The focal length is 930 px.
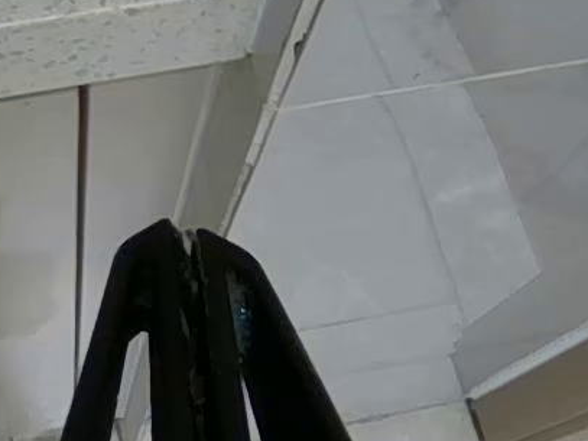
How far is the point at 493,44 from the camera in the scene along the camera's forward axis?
0.346 meters

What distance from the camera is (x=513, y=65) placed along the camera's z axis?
0.368 m

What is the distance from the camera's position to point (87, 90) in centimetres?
34.4

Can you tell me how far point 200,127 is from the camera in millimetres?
408

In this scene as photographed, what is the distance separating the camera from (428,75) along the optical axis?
0.355 metres

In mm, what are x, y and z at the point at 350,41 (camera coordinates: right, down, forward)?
(16, -57, 316)

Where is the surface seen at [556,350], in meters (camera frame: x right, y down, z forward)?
(0.236, 0.122, 0.924)

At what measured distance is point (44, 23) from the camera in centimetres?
28.4

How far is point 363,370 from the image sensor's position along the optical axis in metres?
0.843

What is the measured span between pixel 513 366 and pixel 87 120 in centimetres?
70.3

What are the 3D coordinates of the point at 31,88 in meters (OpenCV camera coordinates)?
(-0.088, -0.044, 0.307)

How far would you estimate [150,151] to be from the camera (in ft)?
1.344

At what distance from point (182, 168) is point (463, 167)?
0.127 metres

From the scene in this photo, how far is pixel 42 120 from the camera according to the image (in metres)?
0.353
